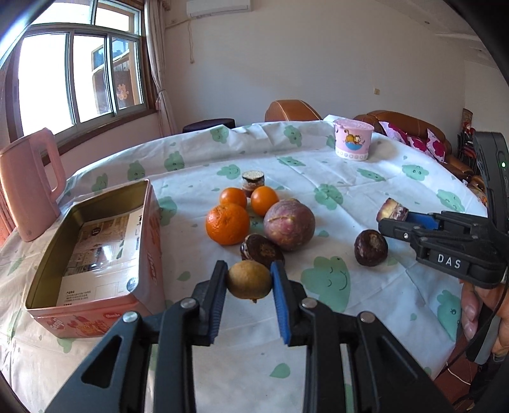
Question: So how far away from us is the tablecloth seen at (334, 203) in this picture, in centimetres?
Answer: ~24.6 centimetres

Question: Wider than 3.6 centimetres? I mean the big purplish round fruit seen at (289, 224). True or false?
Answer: True

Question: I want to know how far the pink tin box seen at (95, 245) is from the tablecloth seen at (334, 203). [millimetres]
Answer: ~334 millimetres

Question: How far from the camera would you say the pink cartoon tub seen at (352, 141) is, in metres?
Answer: ~0.364 metres

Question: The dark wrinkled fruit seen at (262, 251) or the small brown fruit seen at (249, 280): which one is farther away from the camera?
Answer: The dark wrinkled fruit

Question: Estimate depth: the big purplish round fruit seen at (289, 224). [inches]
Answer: ~6.4 inches

